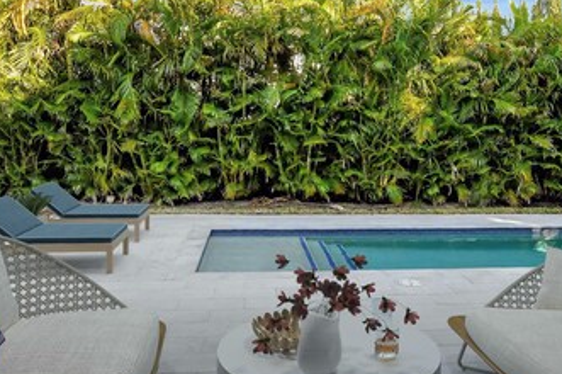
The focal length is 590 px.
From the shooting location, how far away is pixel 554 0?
36.5 ft

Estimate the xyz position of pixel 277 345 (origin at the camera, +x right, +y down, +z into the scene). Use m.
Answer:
(-0.01, 0.71, 2.75)

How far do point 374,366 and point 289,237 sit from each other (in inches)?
206

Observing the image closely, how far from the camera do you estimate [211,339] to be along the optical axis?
13.3ft

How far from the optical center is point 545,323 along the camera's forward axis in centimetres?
296

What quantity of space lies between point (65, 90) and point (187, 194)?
235 centimetres

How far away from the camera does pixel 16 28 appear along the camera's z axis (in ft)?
27.5

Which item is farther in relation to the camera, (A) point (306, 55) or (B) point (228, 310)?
(A) point (306, 55)

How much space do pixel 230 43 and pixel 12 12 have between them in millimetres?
3110

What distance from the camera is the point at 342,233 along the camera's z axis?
798 centimetres

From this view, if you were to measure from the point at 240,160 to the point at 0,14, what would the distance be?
4.04m

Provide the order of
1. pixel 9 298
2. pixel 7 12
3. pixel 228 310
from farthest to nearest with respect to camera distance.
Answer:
pixel 7 12
pixel 228 310
pixel 9 298

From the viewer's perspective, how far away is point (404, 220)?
28.3 ft

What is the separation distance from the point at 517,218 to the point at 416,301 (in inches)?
185

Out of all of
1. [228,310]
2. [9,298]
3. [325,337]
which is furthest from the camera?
[228,310]

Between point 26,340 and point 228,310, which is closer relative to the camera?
point 26,340

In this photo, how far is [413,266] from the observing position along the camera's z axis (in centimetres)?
655

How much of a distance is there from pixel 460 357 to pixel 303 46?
615cm

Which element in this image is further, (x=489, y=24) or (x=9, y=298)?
(x=489, y=24)

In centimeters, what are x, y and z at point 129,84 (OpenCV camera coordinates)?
(-215, -148, 841)

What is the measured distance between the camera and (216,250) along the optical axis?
7086mm

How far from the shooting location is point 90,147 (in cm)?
895

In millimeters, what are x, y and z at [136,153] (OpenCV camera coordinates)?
(-2187, -523, 9063)
